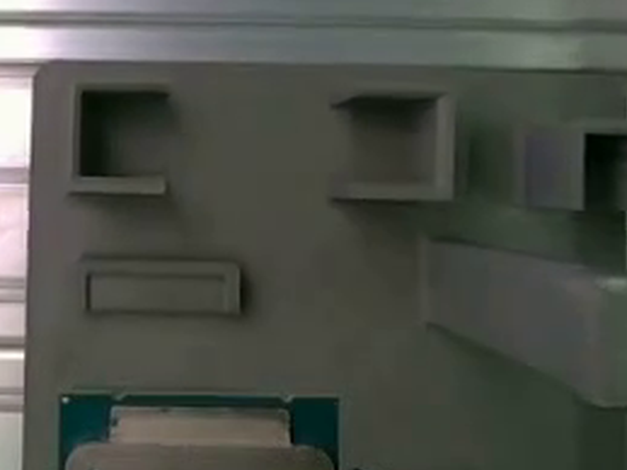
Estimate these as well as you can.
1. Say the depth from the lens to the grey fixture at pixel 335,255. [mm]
About 358 millimeters.
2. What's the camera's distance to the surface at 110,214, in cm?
About 34.1 centimeters.
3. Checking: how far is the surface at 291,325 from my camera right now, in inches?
About 14.0 inches.
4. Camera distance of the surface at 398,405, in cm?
About 36.6 centimeters.
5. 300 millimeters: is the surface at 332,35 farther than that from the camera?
Yes.
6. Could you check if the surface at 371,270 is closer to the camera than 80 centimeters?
Yes.
